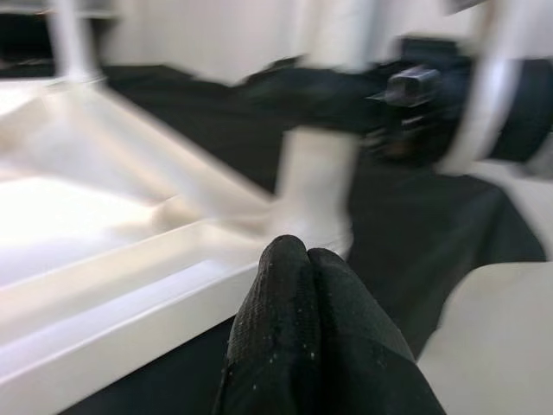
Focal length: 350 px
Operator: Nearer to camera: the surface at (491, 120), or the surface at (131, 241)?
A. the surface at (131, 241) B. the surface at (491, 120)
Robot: B
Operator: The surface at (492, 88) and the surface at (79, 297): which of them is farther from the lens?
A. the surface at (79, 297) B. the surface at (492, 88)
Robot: A
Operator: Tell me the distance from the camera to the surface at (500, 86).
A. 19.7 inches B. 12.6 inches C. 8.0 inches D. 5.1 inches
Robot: D
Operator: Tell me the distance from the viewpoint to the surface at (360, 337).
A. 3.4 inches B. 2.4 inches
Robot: B
